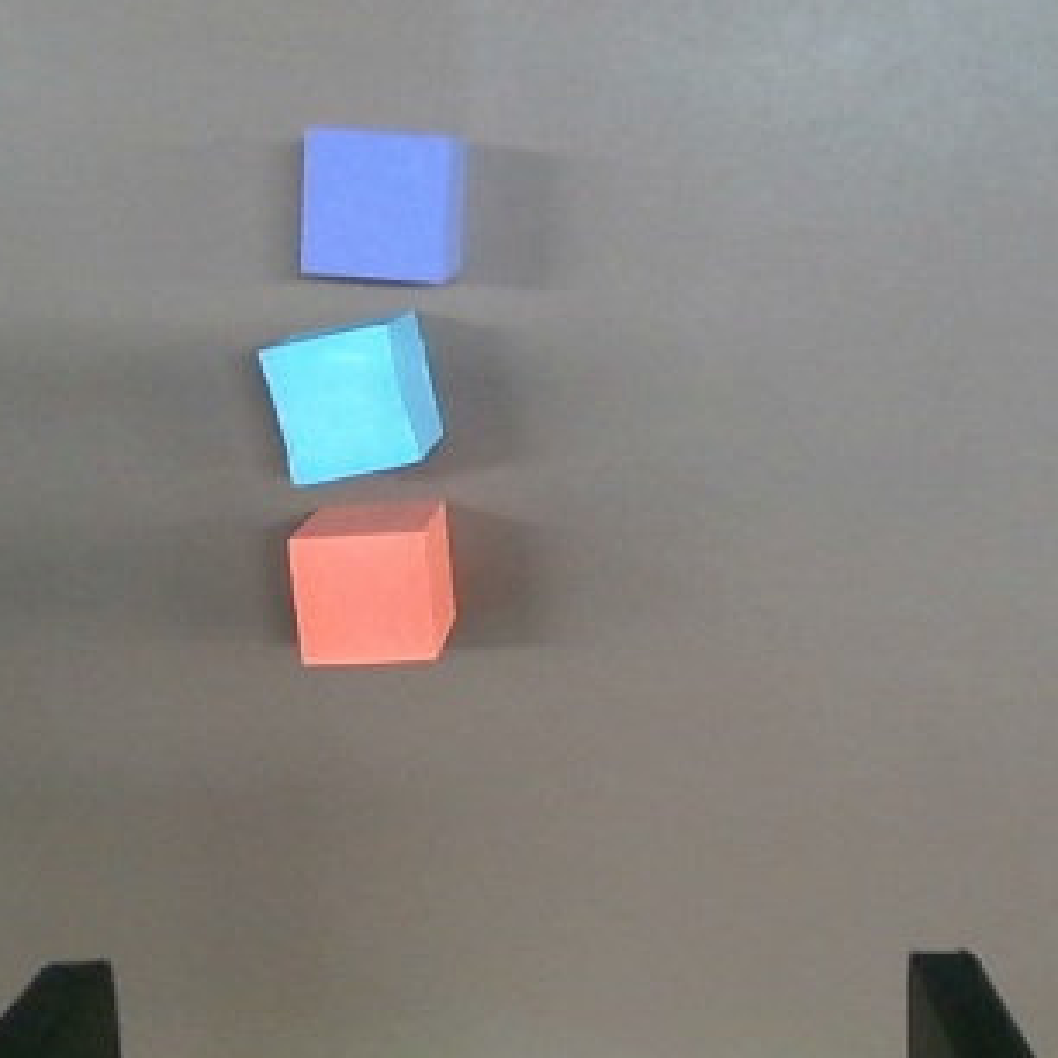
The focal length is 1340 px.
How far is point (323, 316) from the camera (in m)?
0.628
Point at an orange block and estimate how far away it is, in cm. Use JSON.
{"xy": [368, 568], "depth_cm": 59.5}
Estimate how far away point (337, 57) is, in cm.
59.8
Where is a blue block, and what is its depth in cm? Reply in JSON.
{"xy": [354, 388], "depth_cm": 57.2}
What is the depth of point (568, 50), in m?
0.592
